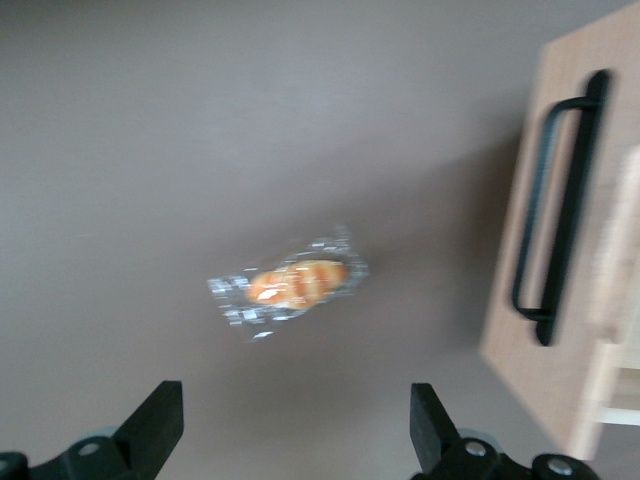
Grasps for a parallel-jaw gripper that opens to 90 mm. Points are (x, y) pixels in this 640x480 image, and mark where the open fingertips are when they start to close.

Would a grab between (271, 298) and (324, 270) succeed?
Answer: No

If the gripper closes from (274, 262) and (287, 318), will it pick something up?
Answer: Yes

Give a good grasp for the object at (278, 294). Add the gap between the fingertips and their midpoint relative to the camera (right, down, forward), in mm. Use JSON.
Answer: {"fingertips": [[288, 256], [307, 311]], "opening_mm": 82, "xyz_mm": [-34, 54, 531]}

